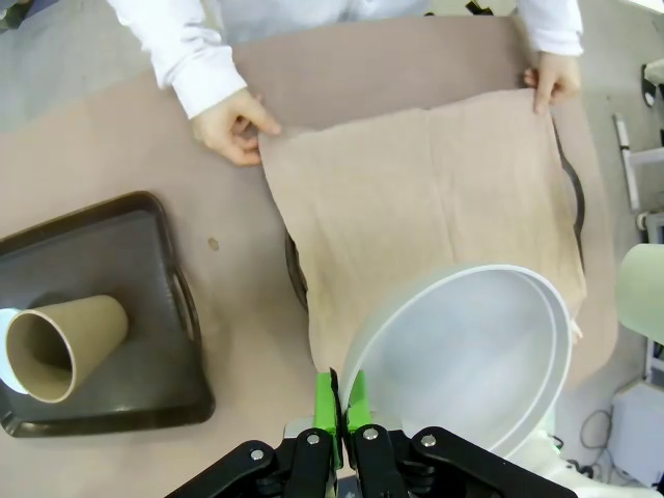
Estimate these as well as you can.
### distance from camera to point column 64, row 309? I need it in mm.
287 mm.

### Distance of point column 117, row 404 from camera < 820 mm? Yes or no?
Yes.

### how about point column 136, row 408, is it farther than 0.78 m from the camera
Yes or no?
No.

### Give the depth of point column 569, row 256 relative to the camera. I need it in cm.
50.3 cm.

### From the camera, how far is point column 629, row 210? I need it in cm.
137.4 cm.

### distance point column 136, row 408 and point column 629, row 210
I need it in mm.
1983 mm.

